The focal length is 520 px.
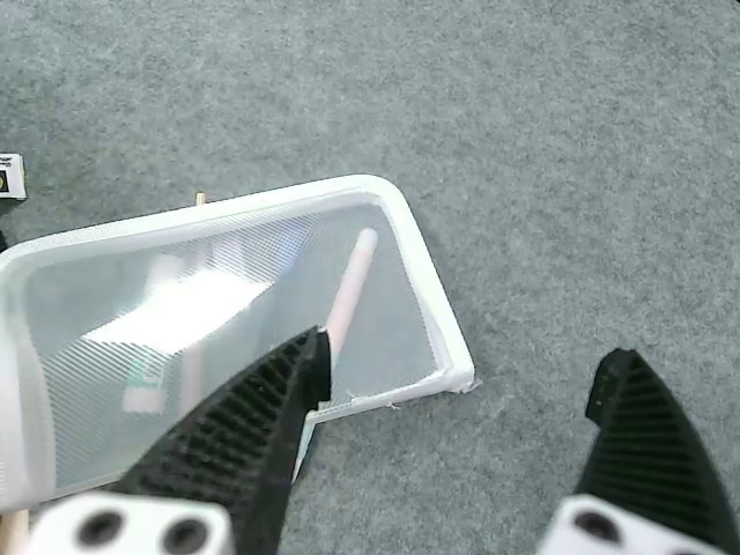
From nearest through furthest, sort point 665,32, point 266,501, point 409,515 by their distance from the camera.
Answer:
point 266,501 < point 409,515 < point 665,32

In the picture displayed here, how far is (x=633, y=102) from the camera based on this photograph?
34.7 centimetres

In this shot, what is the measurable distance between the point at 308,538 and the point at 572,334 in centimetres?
17.4

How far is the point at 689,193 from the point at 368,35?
229 millimetres

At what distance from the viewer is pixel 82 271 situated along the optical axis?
9.63 inches

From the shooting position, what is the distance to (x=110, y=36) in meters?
0.340

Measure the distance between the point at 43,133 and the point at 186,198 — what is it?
0.319 ft

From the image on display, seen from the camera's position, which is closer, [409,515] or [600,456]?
[600,456]

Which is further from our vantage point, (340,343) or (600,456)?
(340,343)

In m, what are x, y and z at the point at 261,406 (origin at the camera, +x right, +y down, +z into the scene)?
(-0.020, 0.027, 0.103)

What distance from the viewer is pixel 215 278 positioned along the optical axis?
25.9 cm

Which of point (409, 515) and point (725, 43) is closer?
point (409, 515)

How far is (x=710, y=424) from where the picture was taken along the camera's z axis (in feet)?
0.916

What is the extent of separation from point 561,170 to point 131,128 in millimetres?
264

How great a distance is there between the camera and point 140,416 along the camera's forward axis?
0.759 feet

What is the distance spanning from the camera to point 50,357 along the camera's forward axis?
0.230 meters

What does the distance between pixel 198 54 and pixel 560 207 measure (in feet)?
0.812

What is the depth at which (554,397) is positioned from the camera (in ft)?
0.914

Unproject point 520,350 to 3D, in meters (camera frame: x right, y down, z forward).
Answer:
(0.086, 0.043, 0.286)

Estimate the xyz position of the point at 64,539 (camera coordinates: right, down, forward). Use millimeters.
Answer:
(-40, 36, 71)

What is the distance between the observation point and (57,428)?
22.1 cm

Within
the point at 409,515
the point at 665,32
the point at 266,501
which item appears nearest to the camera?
the point at 266,501

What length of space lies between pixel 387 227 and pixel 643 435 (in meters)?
0.208
